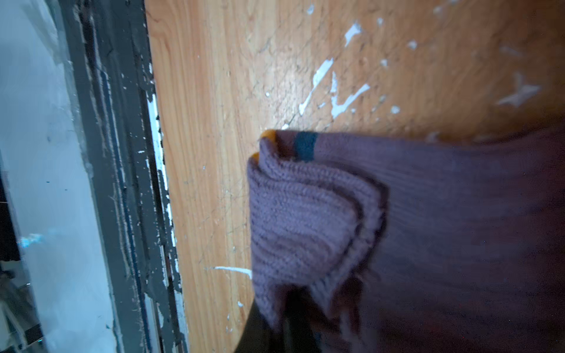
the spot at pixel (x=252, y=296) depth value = 119 millimeters
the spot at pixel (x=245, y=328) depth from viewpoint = 63 millimeters
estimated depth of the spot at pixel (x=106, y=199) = 189 millimeters
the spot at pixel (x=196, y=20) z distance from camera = 109 millimeters
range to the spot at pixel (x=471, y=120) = 61 millimeters
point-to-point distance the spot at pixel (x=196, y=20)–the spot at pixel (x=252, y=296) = 152 millimeters
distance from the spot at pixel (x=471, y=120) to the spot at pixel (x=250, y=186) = 76 millimeters
